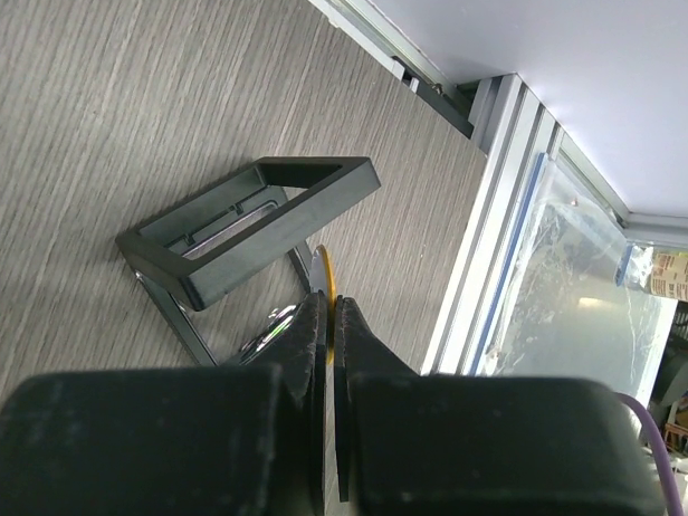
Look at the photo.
Prompt: Estimate how far from the lens pixel (46, 323) is.
(A) 25.4 cm
(B) 15.3 cm
Response: B

Prompt: Say the depth of pixel (621, 132).
(A) 74.1 cm
(B) 34.0 cm
Response: B

Prompt: Compare the depth of pixel (529, 225) and pixel (550, 21). Which is farther?
(A) pixel (550, 21)
(B) pixel (529, 225)
Response: B

Prompt: Camera-to-pixel (69, 240) range?
(A) 7.7 cm
(B) 15.3 cm
(C) 30.7 cm
(D) 3.8 cm
Response: B

Prompt: Depth to pixel (77, 189), please.
(A) 7.7 cm
(B) 15.2 cm
Response: B

